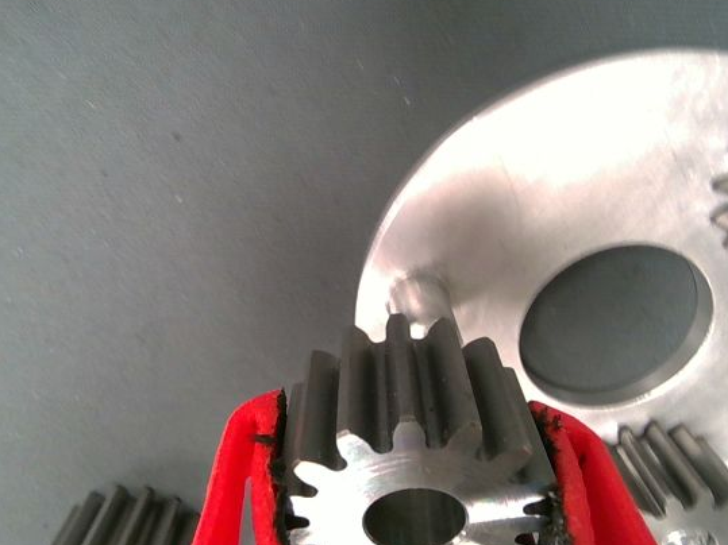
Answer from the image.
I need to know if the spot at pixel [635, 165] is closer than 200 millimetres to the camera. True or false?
true
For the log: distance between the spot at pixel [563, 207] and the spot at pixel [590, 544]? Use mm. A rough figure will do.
79
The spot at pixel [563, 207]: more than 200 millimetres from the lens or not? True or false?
false
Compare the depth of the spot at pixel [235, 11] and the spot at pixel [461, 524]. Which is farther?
spot at pixel [235, 11]
